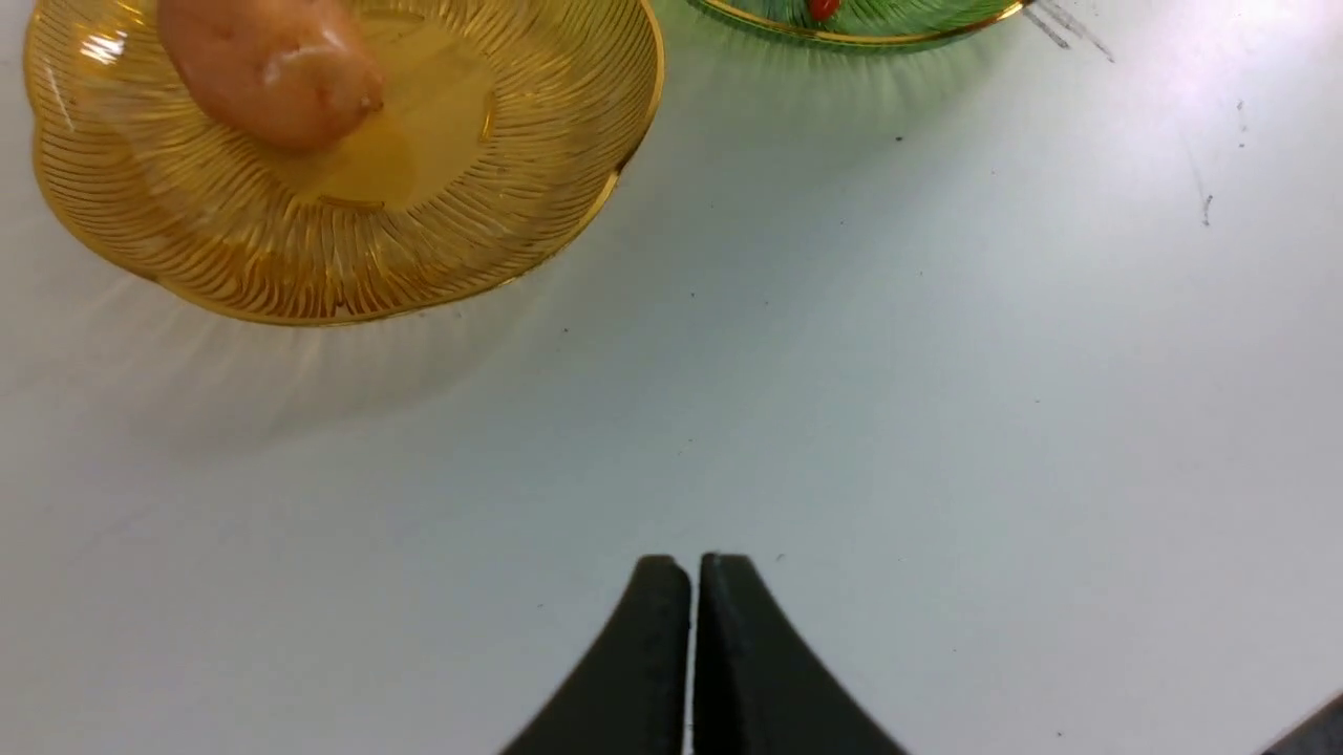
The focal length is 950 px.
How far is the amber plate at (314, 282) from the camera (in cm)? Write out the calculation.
True span: about 21.8 cm
Edges: (34, 163), (625, 163)
Span in the image = 625 - 34 = 591 px
Distance = focal length * true span / span in the image = 950 * 21.8 / 591 = 35.0 cm
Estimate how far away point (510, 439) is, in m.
0.36
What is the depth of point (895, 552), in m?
0.36
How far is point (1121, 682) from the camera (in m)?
0.34
